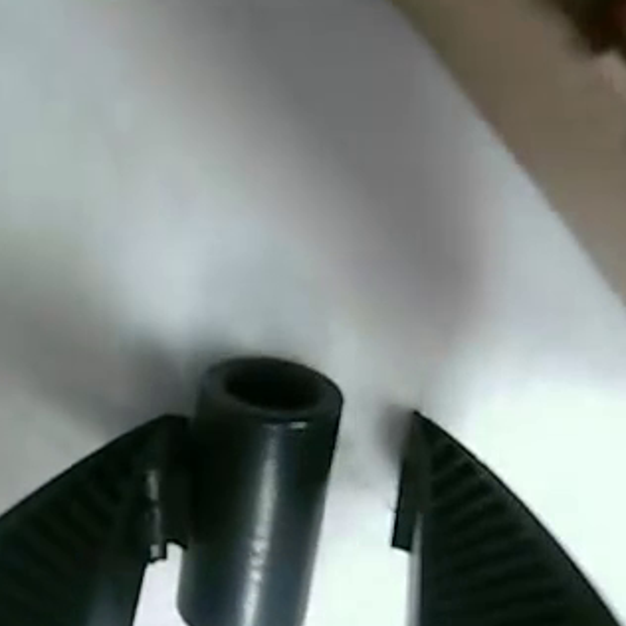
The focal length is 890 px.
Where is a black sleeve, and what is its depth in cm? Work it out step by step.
Pixel: (260, 531)
Edge pixels: (190, 491), (322, 515)
Span in pixels = √((322 - 190)² + (515 - 491)²) = 134 px
Real span ≈ 1.9 cm
Depth = focal length · real span / span in pixels = 890 · 1.9 / 134 = 12.6 cm
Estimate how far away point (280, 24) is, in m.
0.109
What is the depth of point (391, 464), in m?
0.135
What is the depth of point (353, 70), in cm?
11.1
